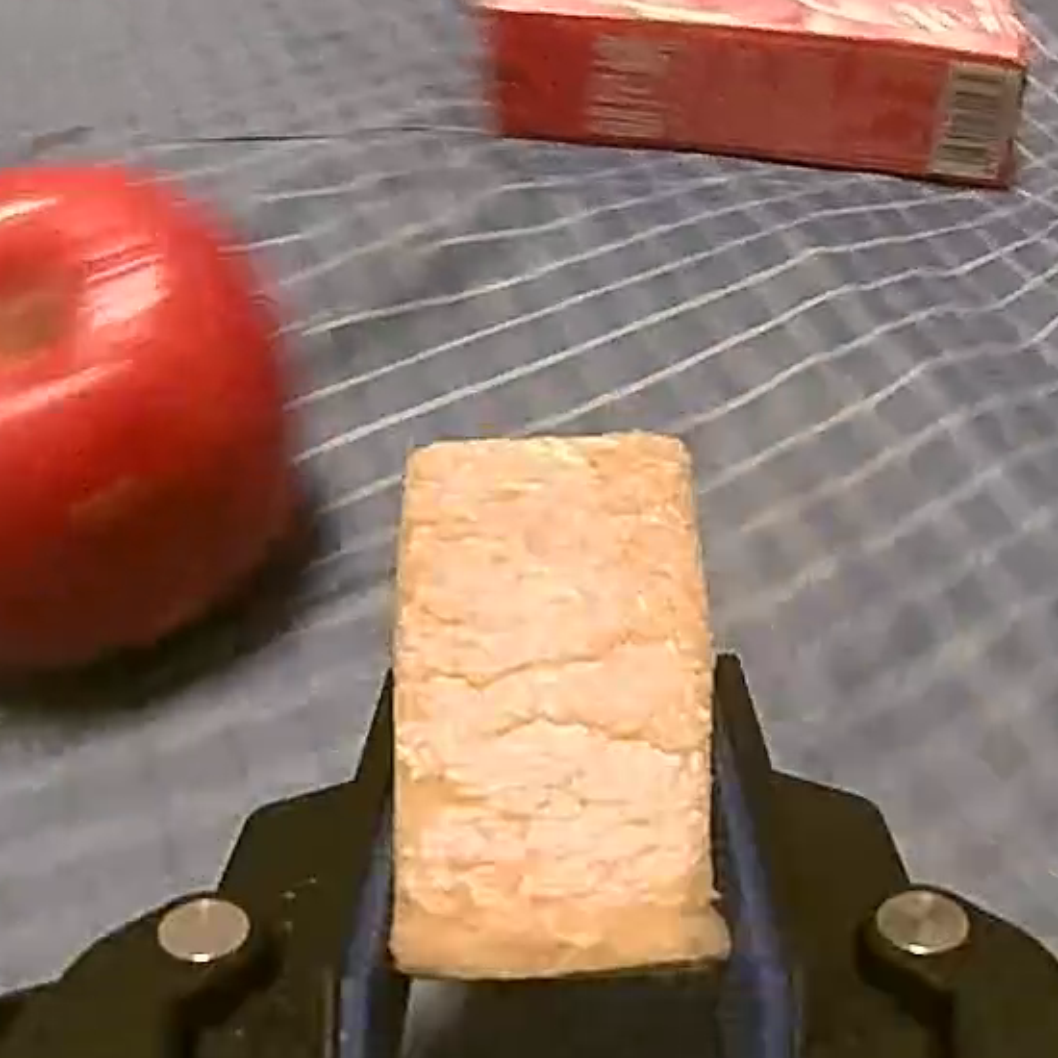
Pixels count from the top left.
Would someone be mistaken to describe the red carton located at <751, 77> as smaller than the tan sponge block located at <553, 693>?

yes

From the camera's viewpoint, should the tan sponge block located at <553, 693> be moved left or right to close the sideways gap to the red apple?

left

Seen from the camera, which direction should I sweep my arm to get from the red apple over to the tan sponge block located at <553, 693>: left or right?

right

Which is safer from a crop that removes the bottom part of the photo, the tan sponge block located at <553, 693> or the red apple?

the red apple

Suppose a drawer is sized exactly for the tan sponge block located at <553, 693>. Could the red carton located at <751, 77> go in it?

no

